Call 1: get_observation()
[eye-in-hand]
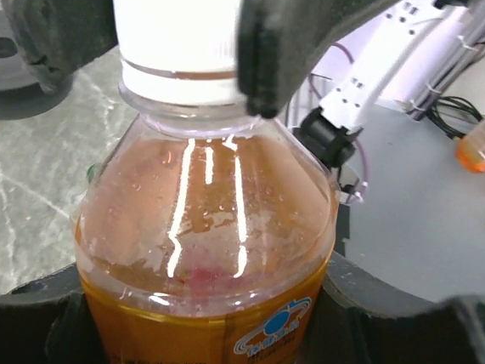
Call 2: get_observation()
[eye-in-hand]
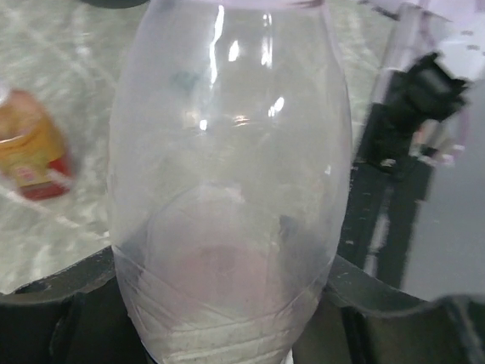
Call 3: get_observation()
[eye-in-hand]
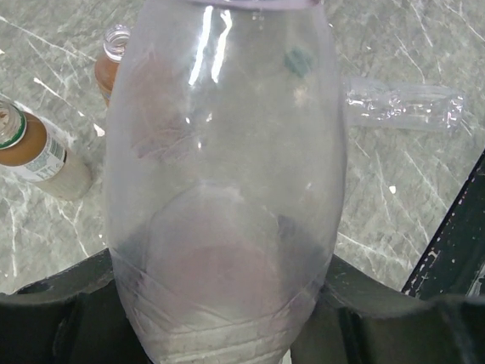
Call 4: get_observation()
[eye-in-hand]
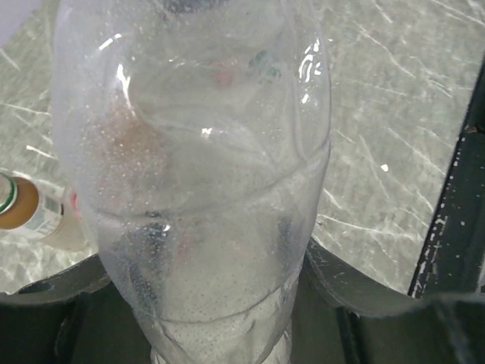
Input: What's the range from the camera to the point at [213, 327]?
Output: approx. 7.1 cm
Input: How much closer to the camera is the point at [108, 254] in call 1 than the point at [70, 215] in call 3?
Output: 37.3 cm
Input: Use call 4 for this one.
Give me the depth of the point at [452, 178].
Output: approx. 46.2 cm
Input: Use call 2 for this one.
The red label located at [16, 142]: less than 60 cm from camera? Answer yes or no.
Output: yes
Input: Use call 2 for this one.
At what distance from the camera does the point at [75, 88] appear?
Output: approx. 51.5 cm
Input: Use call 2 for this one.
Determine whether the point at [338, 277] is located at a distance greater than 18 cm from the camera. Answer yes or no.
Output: no
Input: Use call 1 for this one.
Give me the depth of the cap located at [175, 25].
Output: approx. 5.4 cm
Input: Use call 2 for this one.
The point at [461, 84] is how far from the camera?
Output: approx. 45.8 cm
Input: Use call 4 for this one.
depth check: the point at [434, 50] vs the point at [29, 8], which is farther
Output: the point at [29, 8]
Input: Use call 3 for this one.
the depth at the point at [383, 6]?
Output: approx. 56.7 cm
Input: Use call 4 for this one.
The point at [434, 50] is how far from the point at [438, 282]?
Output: approx. 33.4 cm
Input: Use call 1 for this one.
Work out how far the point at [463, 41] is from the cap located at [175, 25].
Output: approx. 82.0 cm
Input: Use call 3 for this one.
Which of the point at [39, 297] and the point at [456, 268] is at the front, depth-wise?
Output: the point at [39, 297]
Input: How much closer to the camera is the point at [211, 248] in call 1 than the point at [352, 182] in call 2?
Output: 47.8 cm
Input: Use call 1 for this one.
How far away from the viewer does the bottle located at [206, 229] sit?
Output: approx. 6.4 cm
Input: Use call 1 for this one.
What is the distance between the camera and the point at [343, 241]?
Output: approx. 59.7 cm
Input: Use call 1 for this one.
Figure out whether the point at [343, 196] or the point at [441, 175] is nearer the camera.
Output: the point at [343, 196]
